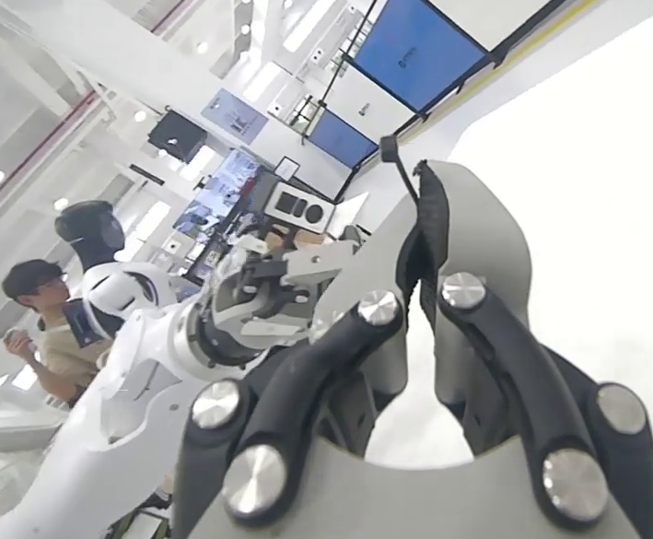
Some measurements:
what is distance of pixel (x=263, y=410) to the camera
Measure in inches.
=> It's about 2.9 in away.
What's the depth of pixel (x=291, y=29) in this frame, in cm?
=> That's 636.3 cm.
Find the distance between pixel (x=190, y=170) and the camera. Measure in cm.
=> About 604.1 cm.
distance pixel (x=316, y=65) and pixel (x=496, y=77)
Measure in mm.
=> The distance is about 4498 mm.
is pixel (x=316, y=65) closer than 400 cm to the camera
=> No
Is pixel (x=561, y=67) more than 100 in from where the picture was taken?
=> No
